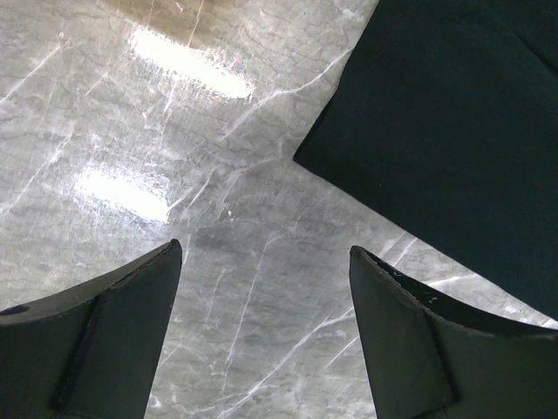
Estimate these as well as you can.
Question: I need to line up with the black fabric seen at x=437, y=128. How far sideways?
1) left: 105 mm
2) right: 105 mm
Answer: 2) right: 105 mm

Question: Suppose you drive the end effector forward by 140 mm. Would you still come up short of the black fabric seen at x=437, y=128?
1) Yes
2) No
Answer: 2) No

